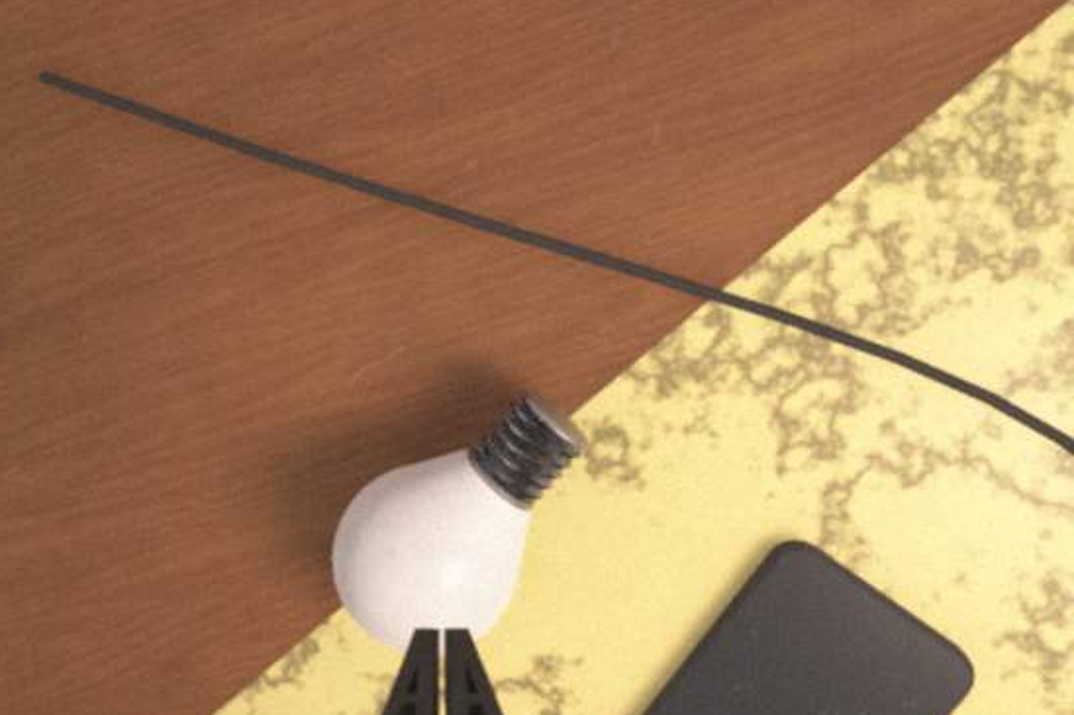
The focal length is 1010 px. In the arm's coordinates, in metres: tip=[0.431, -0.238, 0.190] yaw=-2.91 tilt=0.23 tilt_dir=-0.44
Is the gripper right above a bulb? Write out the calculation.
Bulb: at (451, 527)
Going straight down, the gripper lands at: (511, 495)
Offset right in the image ~ -0.015 m
Offset up in the image ~ -0.007 m
Image right, in the arm's axes = (cos(yaw), sin(yaw)) = (cos(-2.91), sin(-2.91)) = (-0.973, -0.230)
Image up, in the arm's axes = (-sin(yaw), cos(yaw)) = (0.230, -0.973)
Move = offset right * image right + offset up * image up = -0.015 * (-0.973, -0.230) + (-0.007) * (0.230, -0.973) = (0.013, 0.010) m
New position = tip + move = (0.431, -0.238) + (0.013, 0.010) = (0.444, -0.228) m
Distance to move = sqrt(0.013**2 + 0.010**2) = 0.016 m
Lined up (within 0.02 m)? 0.016 < 0.02, so yes
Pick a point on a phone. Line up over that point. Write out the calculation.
Phone: at (792, 696)
Going straight down, the gripper lands at: (511, 495)
Offset right in the image ~ 0.082 m
Offset up in the image ~ -0.067 m
Image right, in the arm's axes = (cos(yaw), sin(yaw)) = (cos(-2.91), sin(-2.91)) = (-0.973, -0.230)
Image up, in the arm's axes = (-sin(yaw), cos(yaw)) = (0.230, -0.973)
Move = offset right * image right + offset up * image up = 0.082 * (-0.973, -0.230) + (-0.067) * (0.230, -0.973) = (-0.095, 0.046) m
New position = tip + move = (0.431, -0.238) + (-0.095, 0.046) = (0.336, -0.192) m
Distance to move = sqrt((-0.095)**2 + 0.046**2) = 0.106 m
Lined up to begin with (within 0.02 m)? 0.106 >= 0.02, so no
